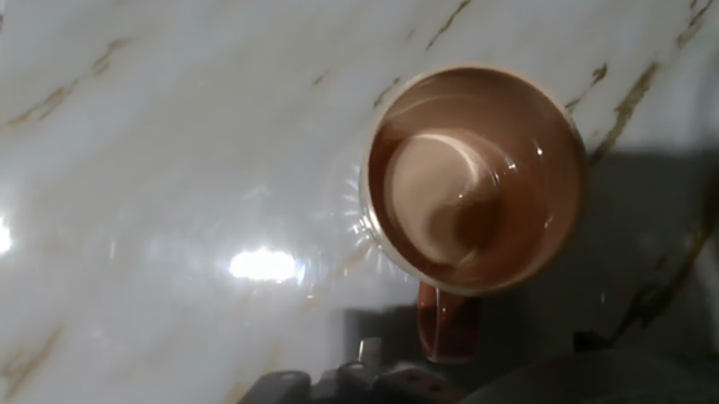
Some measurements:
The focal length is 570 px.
Can you tell how far the spot at pixel (713, 308) is from the camera in centimeters? Reply in plain English. -> The estimated depth of the spot at pixel (713, 308) from the camera is 30.3 centimeters.
How far away from the viewer does the spot at pixel (605, 329) sit in centimeters? Reply in plain English. -> The depth at the spot at pixel (605, 329) is 29.9 centimeters.
How far apart are the spot at pixel (330, 251) and the spot at pixel (302, 155) in real space, point to point in centimeters? Reply in plain English. -> The straight-line distance between the spot at pixel (330, 251) and the spot at pixel (302, 155) is 5.2 centimeters.
In three-dimensional space, how far apart are the spot at pixel (135, 292) and the spot at pixel (605, 329) in centimeters? Reply in plain English. -> The spot at pixel (605, 329) lies at a distance from the spot at pixel (135, 292) of about 24.5 centimeters.
Guess how far the spot at pixel (135, 292) is from the lens. [centimeters] Reply in plain English. -> From the lens, the spot at pixel (135, 292) is about 29.2 centimeters away.
What's the distance to the spot at pixel (651, 208) from the camera position in centimeters? Reply in plain English. -> Relative to the camera, the spot at pixel (651, 208) sits at a depth of 30.7 centimeters.
How far back from the lens is the spot at pixel (302, 155) in centimeters? Reply in plain English. -> The image puts the spot at pixel (302, 155) at a depth of 30.2 centimeters.
